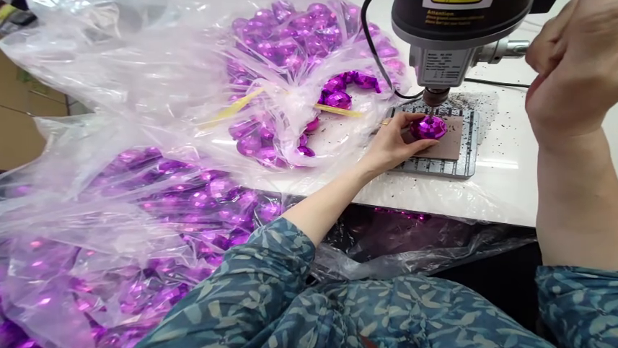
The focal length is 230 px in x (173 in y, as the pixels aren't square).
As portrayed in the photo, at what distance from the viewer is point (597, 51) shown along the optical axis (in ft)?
0.25

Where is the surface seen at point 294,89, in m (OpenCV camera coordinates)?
(-0.025, -0.203, 0.424)

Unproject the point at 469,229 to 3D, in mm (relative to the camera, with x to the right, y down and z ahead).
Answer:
(340, 160, 434)

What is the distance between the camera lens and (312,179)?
1.419ft

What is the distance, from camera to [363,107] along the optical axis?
0.46 meters

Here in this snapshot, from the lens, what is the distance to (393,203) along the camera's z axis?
37.7cm

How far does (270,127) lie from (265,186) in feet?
0.50

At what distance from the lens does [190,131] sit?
1.327ft

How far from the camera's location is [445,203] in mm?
341

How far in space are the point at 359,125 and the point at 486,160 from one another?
24.0cm

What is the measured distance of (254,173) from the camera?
0.48m

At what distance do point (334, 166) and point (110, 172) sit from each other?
1.359 feet

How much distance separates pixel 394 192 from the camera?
382 millimetres

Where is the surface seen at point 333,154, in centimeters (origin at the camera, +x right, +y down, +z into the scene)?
(4.4, -4.5, 40.2)

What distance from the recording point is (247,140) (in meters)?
0.47

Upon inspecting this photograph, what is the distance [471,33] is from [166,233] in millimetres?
464
